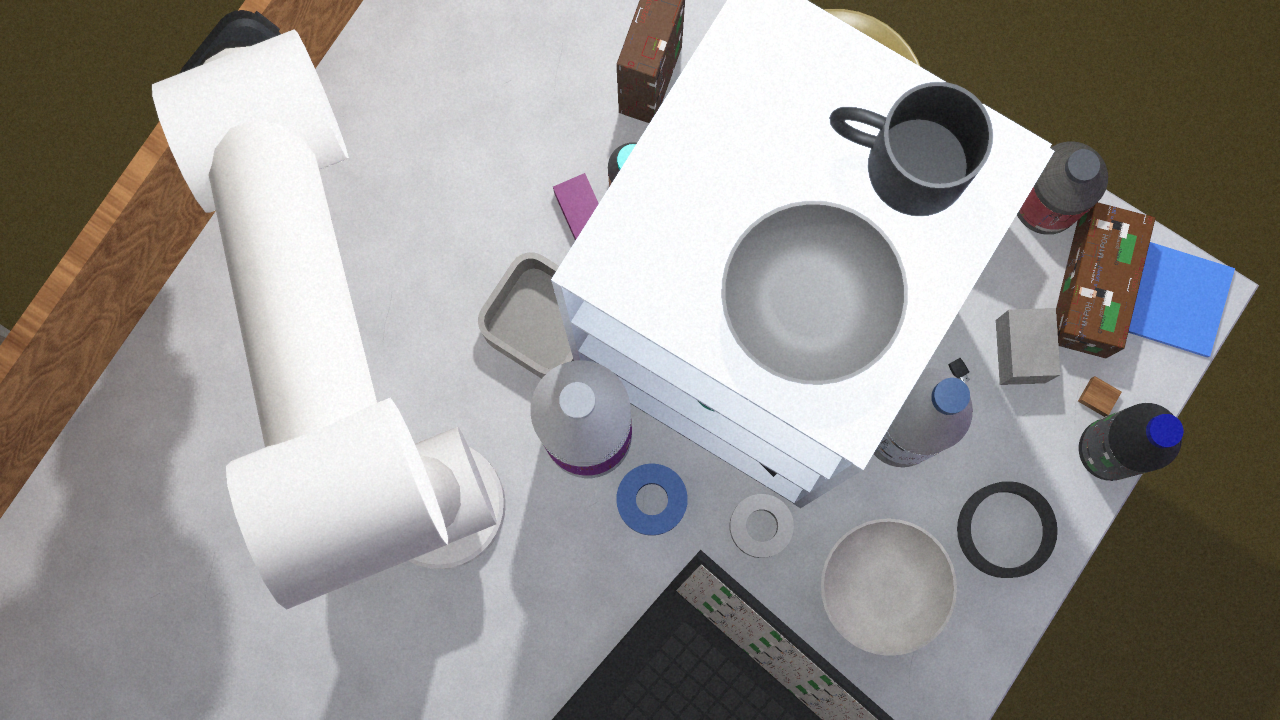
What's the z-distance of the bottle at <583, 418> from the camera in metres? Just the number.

1.53

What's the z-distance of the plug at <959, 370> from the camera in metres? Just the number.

1.82

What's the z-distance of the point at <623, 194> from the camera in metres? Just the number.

1.32

